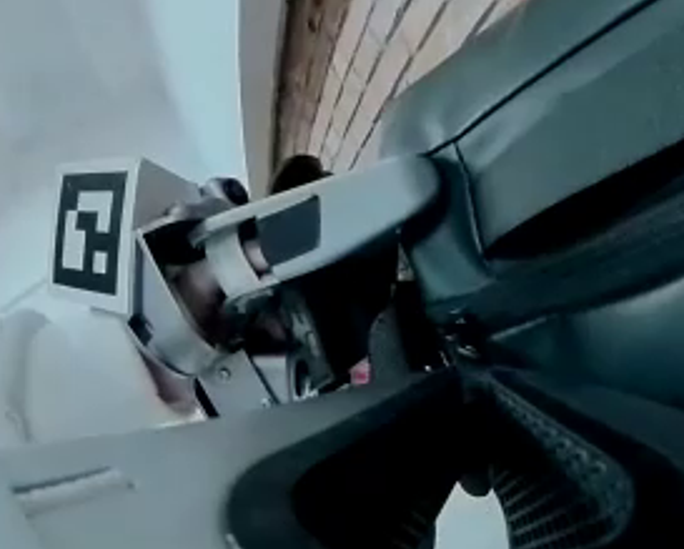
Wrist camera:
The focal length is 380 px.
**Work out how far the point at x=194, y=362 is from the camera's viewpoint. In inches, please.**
6.7 inches

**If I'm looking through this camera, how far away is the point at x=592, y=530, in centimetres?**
6.5 centimetres

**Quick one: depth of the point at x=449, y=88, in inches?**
5.9 inches

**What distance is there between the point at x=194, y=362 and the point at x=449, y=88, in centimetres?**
16.2 centimetres

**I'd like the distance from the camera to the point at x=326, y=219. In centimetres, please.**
15.3 centimetres

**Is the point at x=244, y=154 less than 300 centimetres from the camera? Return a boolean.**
True

